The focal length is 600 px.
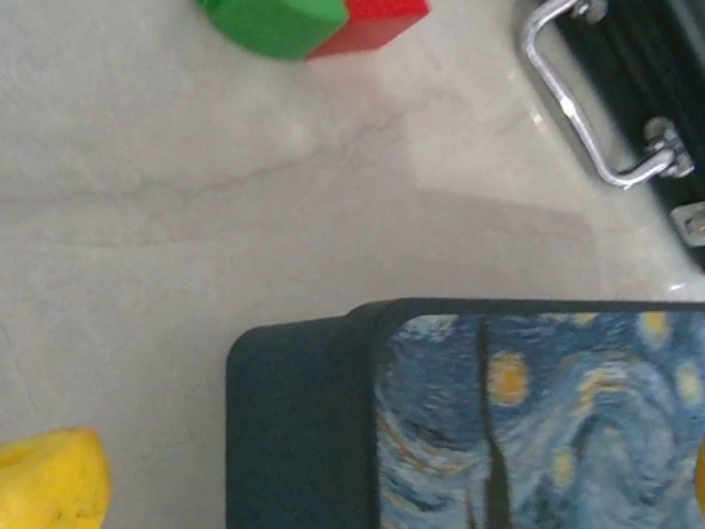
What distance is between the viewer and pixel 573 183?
0.292 metres

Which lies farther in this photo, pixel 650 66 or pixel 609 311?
pixel 650 66

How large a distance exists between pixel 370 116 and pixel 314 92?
0.081ft

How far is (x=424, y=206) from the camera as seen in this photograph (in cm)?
23.3

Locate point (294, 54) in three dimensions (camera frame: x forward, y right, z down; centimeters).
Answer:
(20.0, -1.9, -7.1)

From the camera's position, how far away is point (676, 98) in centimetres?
27.9

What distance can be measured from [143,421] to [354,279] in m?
0.080

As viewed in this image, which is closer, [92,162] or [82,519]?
[82,519]

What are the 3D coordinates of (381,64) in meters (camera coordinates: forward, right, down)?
(0.231, 0.012, -0.078)

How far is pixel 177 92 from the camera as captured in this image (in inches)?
7.19

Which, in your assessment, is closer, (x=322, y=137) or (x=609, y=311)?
(x=609, y=311)

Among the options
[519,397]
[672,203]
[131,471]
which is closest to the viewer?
[519,397]

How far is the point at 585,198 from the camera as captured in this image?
0.296 metres

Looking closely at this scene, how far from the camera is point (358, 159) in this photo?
218mm

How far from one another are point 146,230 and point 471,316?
9.5 cm

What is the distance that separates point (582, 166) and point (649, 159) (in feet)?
0.113

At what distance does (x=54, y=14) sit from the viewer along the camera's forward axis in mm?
166

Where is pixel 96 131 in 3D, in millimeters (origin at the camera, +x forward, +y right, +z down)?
(168, -71, -37)

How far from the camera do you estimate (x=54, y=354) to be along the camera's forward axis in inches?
6.11

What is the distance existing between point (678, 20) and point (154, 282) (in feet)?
0.825

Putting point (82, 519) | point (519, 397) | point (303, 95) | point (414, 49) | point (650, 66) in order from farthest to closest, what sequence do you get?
point (650, 66)
point (414, 49)
point (303, 95)
point (519, 397)
point (82, 519)

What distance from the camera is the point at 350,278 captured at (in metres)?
0.209
